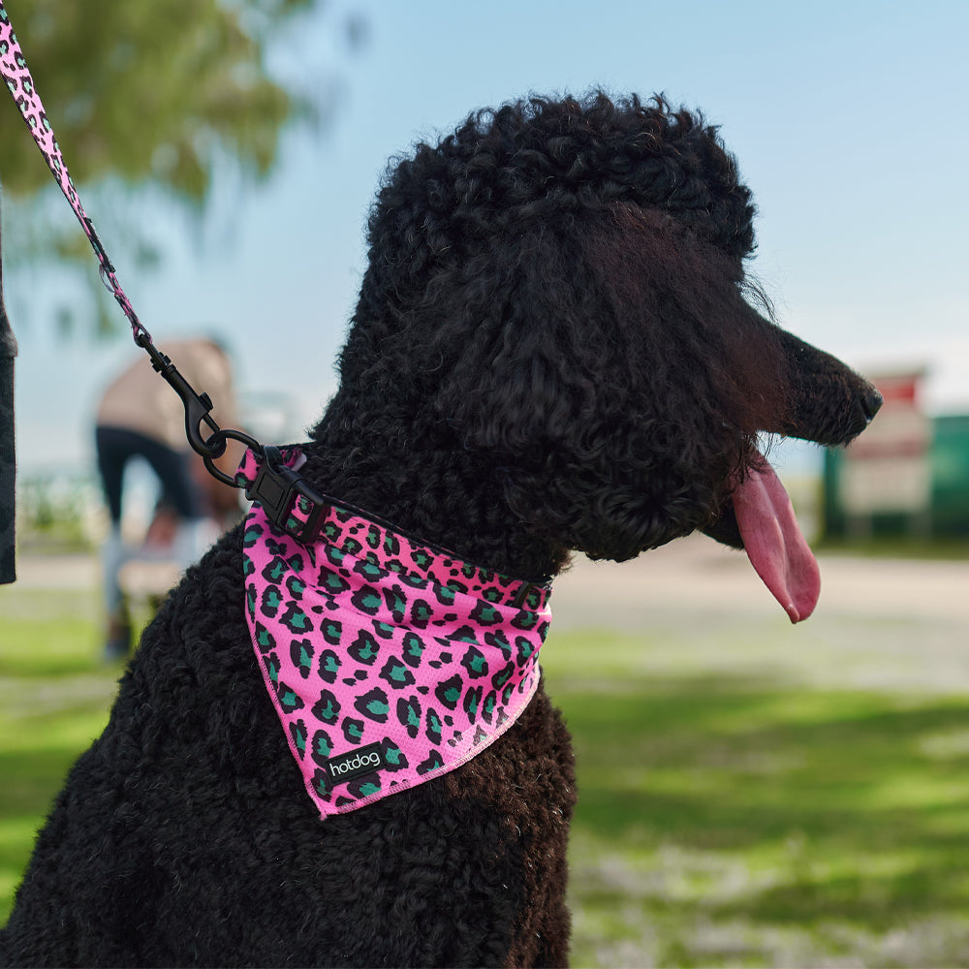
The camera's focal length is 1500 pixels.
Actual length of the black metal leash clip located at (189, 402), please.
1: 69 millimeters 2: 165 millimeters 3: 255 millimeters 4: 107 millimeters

1: 69 millimeters

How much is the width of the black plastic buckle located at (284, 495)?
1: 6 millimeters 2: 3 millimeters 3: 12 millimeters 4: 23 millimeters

4: 23 millimeters

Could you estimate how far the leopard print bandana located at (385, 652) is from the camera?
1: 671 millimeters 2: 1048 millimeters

1: 671 millimeters

